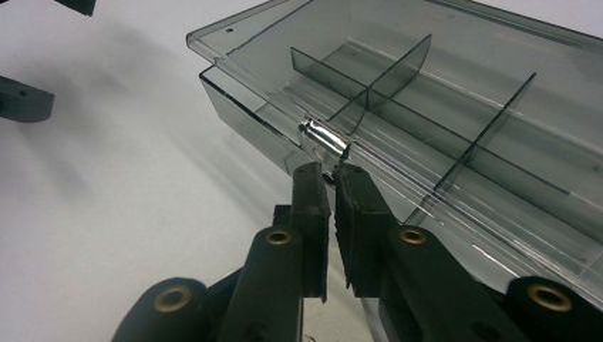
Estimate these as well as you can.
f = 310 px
<question>The small shiny metal latch @ (324,136) or the spot at (441,30), farther from camera?</question>
<answer>Between the small shiny metal latch @ (324,136) and the spot at (441,30), the object deeper in the scene is the spot at (441,30).</answer>
<question>what depth is the spot at (383,22) at
Round it.</question>
<answer>The depth of the spot at (383,22) is 8 inches.</answer>
<question>The spot at (260,250) from the spot at (223,174), distance? Round it.</question>
<answer>The straight-line distance between the spot at (260,250) and the spot at (223,174) is 5 inches.</answer>
<question>how much further is the spot at (427,128) than the spot at (386,315) from the cam
Round it.</question>
<answer>Behind the spot at (386,315), at a greater camera distance, sits the spot at (427,128), by 4 inches.</answer>
<question>is the spot at (260,250) more distant from the lens than the spot at (223,174)
Yes or no?</question>
<answer>No</answer>
<question>Give me the depth of the spot at (63,244). Round it.</question>
<answer>The camera is separated from the spot at (63,244) by 6 inches.</answer>
